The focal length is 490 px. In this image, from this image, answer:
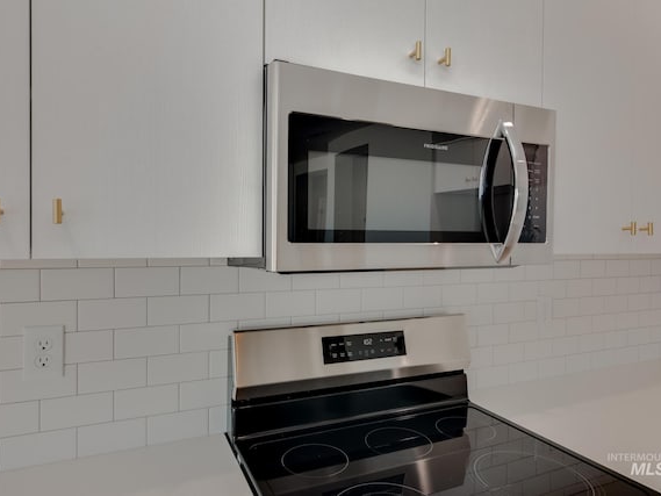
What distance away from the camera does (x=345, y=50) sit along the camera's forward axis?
3.31 feet

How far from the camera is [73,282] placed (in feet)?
3.47

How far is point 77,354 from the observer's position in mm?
1068

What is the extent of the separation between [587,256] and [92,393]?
1.69 meters

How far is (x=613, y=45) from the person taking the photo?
1400 millimetres

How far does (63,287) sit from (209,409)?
1.47ft

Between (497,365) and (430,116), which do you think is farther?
(497,365)

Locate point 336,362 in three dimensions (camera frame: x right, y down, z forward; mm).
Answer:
(15, 300, 1269)

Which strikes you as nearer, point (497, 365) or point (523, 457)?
point (523, 457)

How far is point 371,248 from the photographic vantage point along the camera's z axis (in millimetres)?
976

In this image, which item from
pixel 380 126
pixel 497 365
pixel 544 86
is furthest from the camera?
pixel 497 365

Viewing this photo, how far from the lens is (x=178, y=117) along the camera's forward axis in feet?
2.82

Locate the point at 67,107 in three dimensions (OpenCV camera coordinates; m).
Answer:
(-0.43, -0.23, 0.78)

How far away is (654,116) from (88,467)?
1784mm

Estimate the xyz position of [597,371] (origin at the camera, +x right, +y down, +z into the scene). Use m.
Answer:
(1.01, 0.46, 1.85)

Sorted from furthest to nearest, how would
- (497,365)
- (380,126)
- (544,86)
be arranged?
(497,365) → (544,86) → (380,126)

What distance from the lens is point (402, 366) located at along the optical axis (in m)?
1.36

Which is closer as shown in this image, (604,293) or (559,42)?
(559,42)

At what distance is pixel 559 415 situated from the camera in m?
1.39

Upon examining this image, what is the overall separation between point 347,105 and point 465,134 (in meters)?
0.29

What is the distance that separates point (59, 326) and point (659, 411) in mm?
1627

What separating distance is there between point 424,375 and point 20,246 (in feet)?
3.47

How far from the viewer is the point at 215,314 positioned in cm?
120
